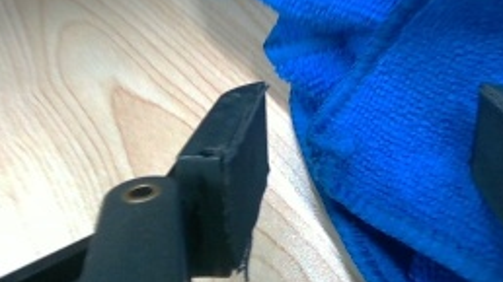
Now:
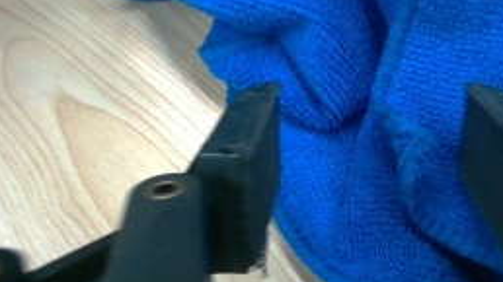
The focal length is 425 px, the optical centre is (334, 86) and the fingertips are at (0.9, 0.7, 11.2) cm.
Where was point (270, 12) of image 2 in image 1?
[340, 16]
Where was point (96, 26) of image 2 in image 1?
[152, 12]
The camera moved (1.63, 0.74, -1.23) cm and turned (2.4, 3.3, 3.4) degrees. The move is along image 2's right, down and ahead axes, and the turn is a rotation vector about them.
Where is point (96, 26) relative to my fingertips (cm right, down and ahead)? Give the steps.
In image 1: (152, 12)
Lens distortion: small
Corrected for the turn = (152, 12) rotated by (-2.4, -3.3, -3.4) degrees = (120, 40)
Parallax in x = 120 - 96 = 24 px
Pixels from centre = 120 - 334 = -214 px
Depth = (focal length * move right - pixels from centre * move ahead) / parallax = (425 * 1.63 - (-214) * (-1.23)) / 24 = (692.75 - 263.22) / 24 = 429.53 / 24 = 17.9 cm
Right of the camera = (x - centre x) * depth / focal length = (96 - 334) * 17.9 / 425 = -10.0 cm
Down from the camera = (y - centre y) * depth / focal length = (26 - 86) * 17.9 / 425 = -2.5 cm
From the fingertips = (right, down, depth) - fingertips = (-10.0, -2.5, 17.9) - (0.9, 0.7, 11.2) = (-10.9, -3.2, 6.7) cm
If I closed now, would that point be between the fingertips? no
